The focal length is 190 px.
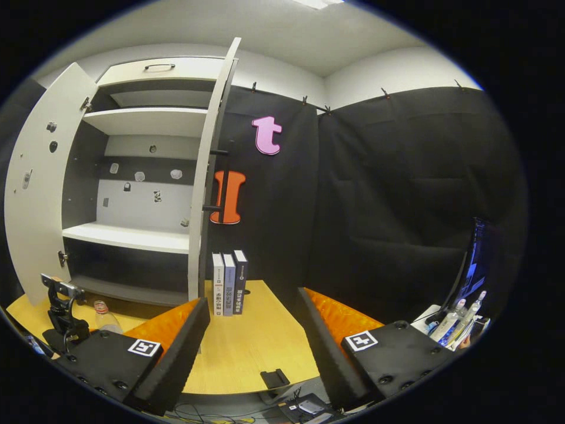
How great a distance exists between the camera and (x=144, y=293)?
1.355ft

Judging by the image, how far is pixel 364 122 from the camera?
0.91m

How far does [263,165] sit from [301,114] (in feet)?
1.69

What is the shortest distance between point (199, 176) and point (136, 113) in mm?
444

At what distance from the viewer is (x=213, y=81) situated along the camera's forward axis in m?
0.44

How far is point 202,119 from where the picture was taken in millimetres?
460

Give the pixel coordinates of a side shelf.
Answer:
(428, 319)

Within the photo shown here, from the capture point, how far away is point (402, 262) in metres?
0.72

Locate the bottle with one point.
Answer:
(105, 318)

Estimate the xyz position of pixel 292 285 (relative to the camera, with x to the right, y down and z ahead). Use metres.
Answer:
(0.075, 0.510, 1.066)

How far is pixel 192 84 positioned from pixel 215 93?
42.3cm

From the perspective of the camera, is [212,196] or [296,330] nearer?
[296,330]

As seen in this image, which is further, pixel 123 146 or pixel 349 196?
pixel 349 196

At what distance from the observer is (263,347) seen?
16.74 inches

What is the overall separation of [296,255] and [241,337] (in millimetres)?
654

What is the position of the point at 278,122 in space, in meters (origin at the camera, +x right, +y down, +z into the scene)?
(0.001, -0.598, 0.987)

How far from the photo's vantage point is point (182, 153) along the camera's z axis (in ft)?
2.00

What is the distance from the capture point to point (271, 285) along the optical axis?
1007mm

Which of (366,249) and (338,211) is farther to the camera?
(338,211)
